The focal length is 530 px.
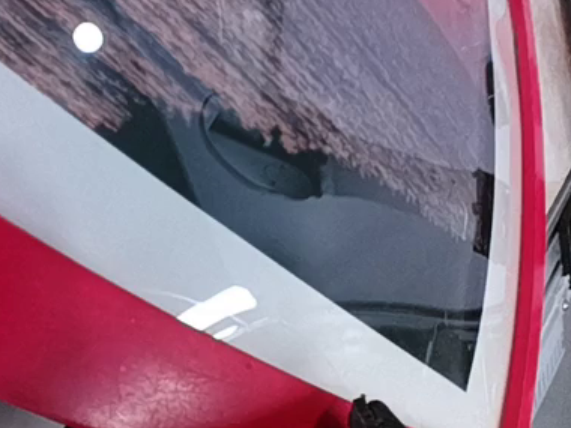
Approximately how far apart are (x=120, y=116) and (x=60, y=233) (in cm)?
2.9

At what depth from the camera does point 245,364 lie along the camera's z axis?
9.9 cm

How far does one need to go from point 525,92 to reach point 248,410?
294mm

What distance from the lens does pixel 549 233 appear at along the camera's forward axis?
39.3 centimetres

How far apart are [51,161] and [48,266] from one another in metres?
0.03

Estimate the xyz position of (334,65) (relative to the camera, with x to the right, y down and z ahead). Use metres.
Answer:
(0.016, -0.047, 0.165)

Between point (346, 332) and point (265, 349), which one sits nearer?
point (265, 349)

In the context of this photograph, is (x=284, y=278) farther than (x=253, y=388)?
Yes

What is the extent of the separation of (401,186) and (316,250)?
5.5 cm

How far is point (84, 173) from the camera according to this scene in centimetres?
9.7

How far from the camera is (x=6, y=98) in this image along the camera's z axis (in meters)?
0.09

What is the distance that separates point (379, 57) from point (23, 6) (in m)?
0.13

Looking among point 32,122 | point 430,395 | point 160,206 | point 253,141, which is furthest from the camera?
point 430,395

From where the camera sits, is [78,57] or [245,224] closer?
[78,57]

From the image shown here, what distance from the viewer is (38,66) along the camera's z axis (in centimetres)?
9.1

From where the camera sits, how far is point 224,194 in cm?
12.4

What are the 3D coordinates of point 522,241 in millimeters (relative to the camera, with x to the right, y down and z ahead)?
(133, 17, 279)

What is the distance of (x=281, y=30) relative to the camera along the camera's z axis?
0.15m

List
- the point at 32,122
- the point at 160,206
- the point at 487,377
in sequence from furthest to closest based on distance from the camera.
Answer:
the point at 487,377 → the point at 160,206 → the point at 32,122

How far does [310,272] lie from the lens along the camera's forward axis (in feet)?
0.47

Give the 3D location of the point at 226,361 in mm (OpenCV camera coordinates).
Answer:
(-11, 27, 96)

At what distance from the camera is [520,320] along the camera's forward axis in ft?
0.85

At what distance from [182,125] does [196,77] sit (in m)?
0.01
